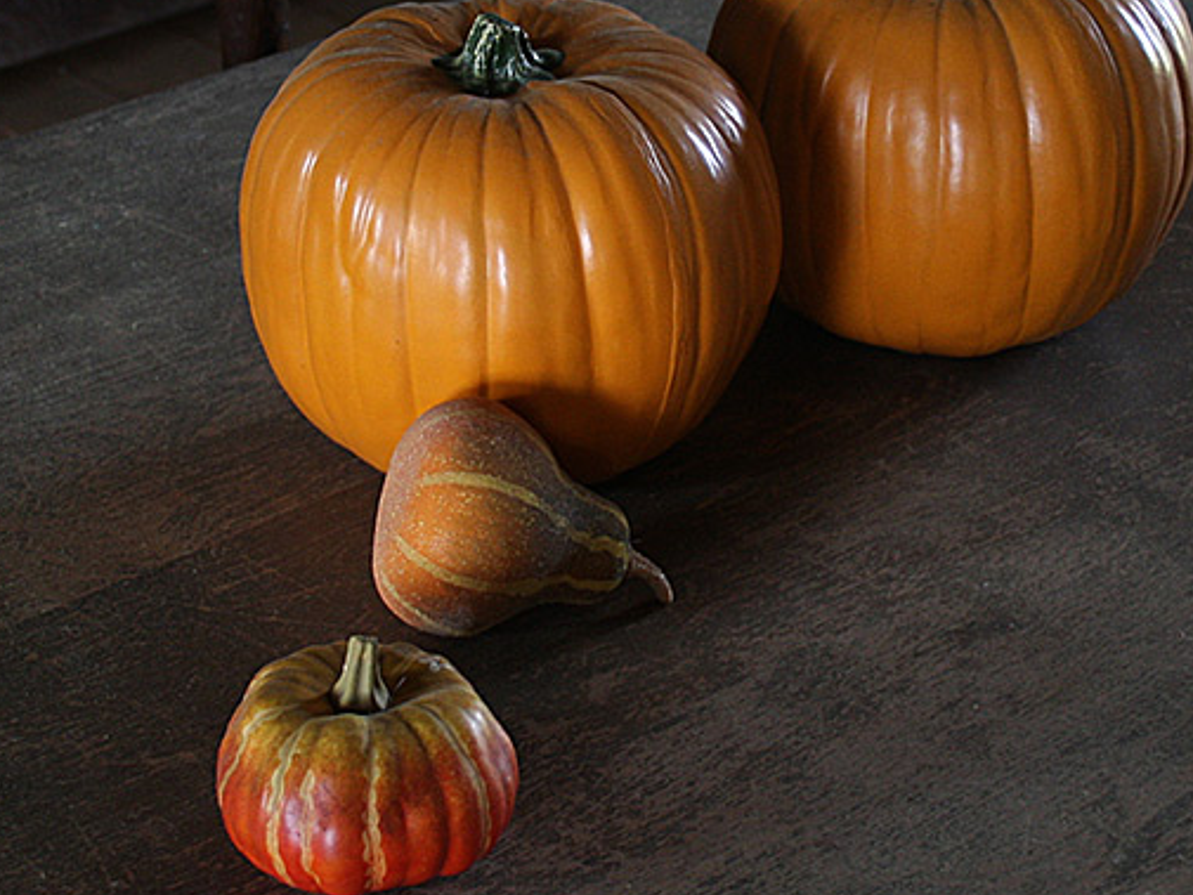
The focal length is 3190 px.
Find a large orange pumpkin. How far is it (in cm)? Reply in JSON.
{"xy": [511, 227], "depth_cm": 161.5}
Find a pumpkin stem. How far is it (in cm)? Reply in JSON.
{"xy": [499, 57], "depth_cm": 166.9}
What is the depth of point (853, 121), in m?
1.747
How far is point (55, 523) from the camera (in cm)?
168.9
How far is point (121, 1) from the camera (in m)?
4.203
